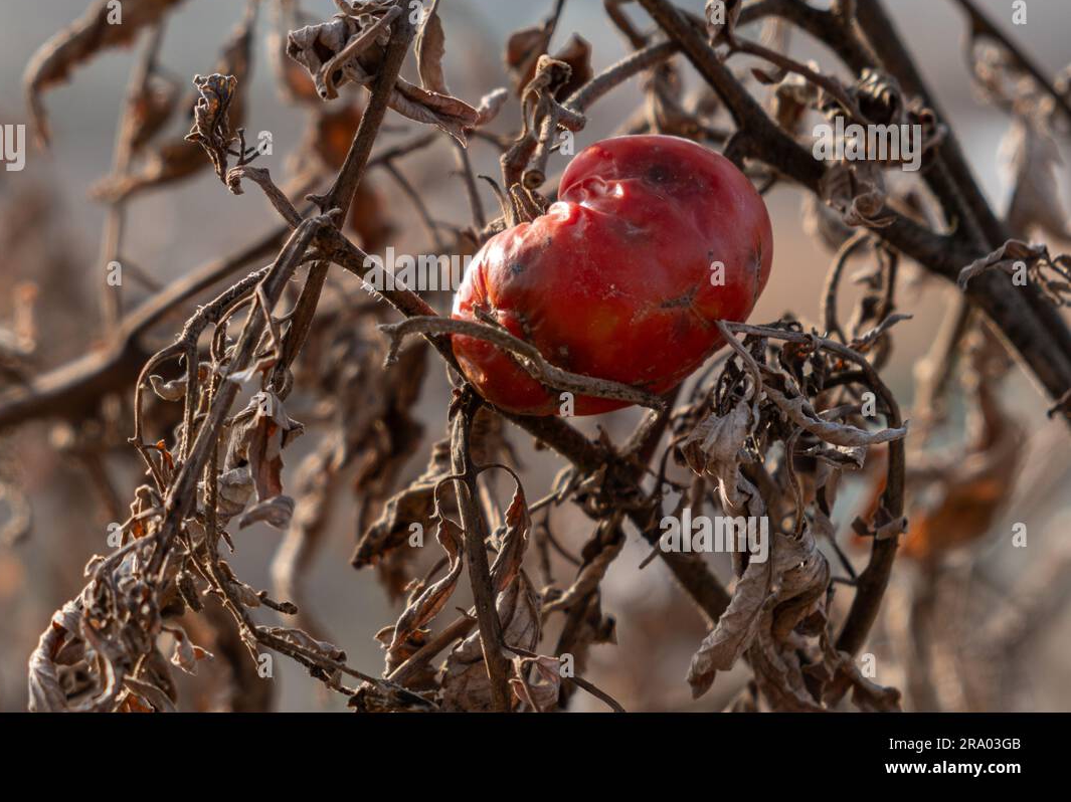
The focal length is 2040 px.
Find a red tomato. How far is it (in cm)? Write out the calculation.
Pixel: (620, 271)
Edges: (464, 374), (751, 185)
Size in pixels = √((751 - 464)² + (374 - 185)²) = 344 px
True size ≈ 5.7 cm
Distance from the camera = focal length × true size / size in pixels = 2040 × 5.7 / 344 = 33.8 cm
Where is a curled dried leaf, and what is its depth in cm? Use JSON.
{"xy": [99, 36], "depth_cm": 51.5}
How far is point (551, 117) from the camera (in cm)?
35.7
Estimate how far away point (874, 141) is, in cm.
39.8
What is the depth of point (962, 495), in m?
0.56
